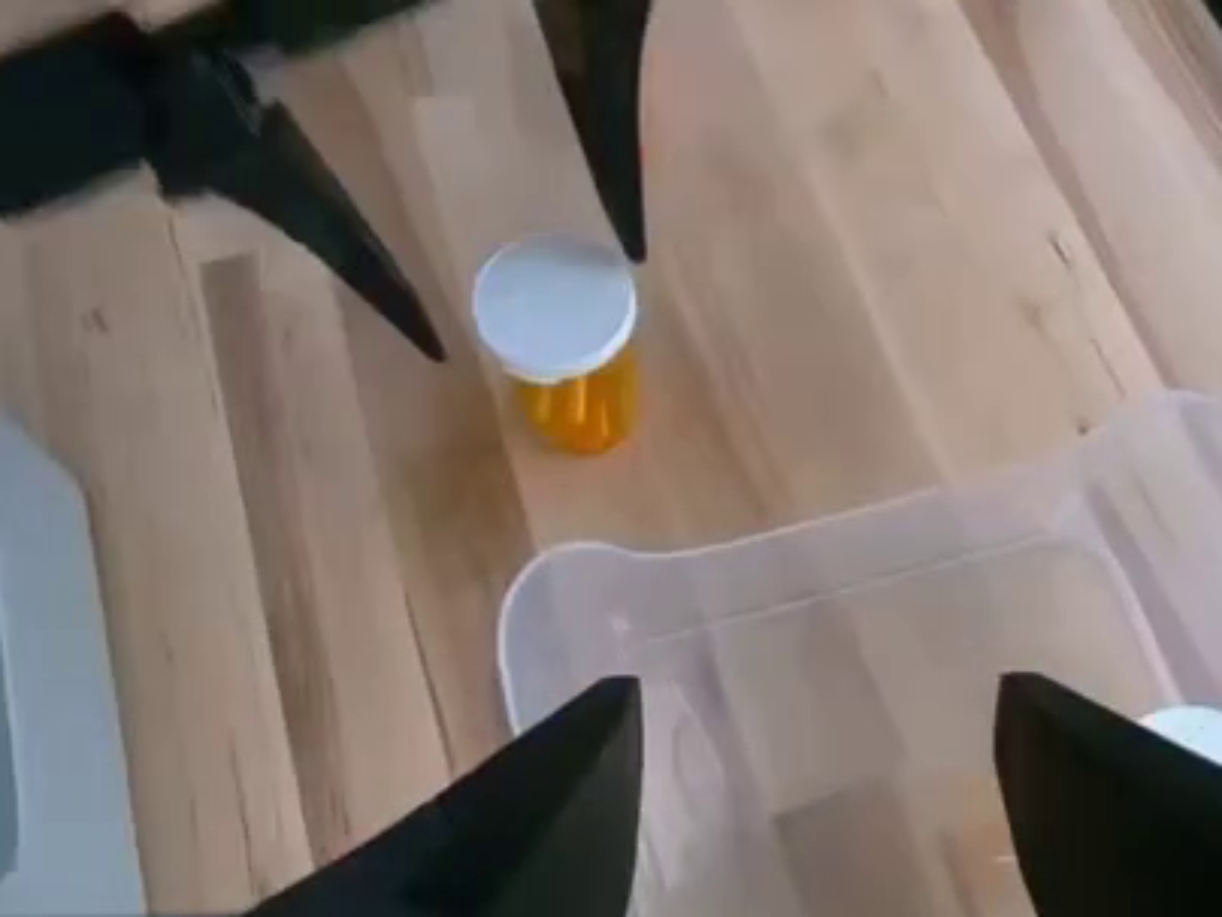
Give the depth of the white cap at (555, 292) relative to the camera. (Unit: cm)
27.0
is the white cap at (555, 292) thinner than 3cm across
No.
